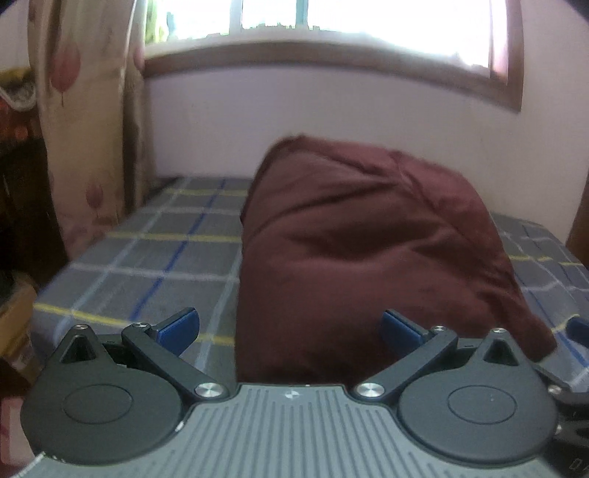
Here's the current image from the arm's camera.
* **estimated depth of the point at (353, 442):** 43 mm
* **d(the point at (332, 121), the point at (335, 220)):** 528 mm
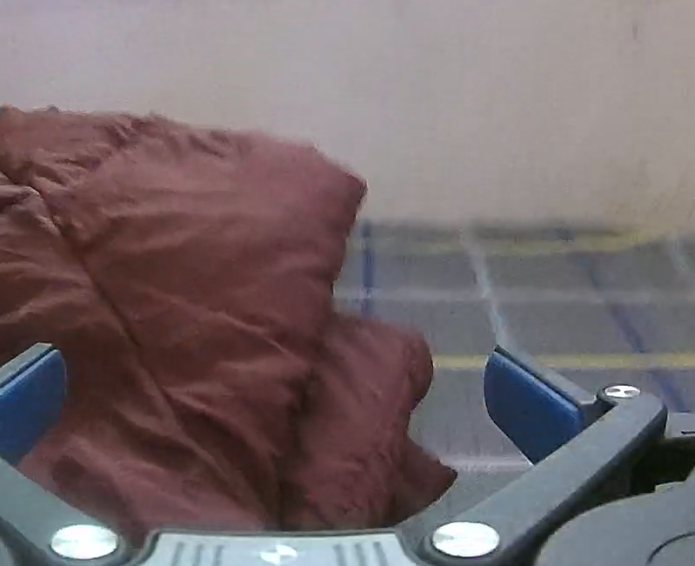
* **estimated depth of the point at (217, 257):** 223 mm
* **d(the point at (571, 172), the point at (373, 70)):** 246 mm
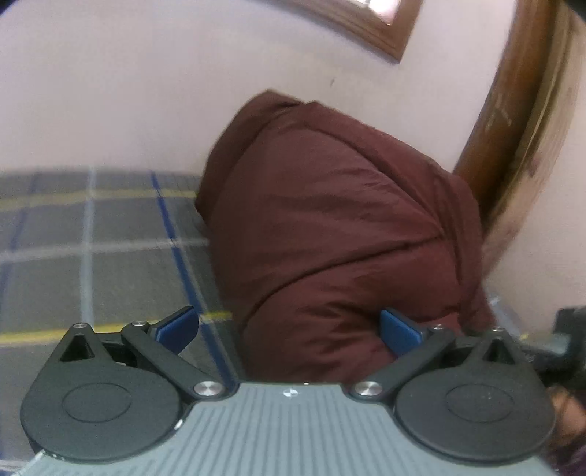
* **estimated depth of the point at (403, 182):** 199 mm
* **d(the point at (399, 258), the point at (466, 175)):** 984 mm
